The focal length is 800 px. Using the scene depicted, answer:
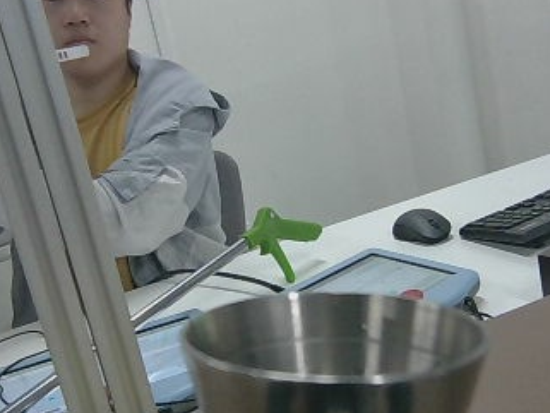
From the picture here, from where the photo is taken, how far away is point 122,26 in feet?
4.187

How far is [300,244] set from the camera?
135.5cm

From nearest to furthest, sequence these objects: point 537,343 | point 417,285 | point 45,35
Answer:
point 45,35 < point 537,343 < point 417,285

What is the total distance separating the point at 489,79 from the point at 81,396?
219.7cm

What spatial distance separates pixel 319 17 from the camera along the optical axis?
268.6 centimetres

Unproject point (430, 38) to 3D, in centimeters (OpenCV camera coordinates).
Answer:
(51.9, -55.9, 265.3)

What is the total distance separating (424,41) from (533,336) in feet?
6.991

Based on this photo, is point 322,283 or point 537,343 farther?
point 322,283

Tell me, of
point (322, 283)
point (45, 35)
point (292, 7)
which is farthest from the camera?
point (292, 7)

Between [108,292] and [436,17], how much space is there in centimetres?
219.8

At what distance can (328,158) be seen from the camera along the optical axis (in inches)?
110.42

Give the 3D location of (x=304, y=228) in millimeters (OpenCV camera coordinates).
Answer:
(45, 34, 1234)

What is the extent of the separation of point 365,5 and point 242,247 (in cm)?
179.2

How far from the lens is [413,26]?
2.706 m

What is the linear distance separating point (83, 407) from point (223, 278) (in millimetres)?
653

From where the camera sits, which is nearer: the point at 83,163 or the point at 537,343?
the point at 83,163

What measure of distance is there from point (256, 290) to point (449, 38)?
1.649 meters

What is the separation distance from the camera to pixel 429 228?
48.97 inches

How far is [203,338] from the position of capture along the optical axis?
162 mm

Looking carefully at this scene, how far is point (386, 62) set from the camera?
2810 mm

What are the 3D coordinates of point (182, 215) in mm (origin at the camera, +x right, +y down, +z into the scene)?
(-147, 14, 1266)

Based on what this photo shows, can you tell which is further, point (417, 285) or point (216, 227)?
point (216, 227)

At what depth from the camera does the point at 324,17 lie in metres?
2.691
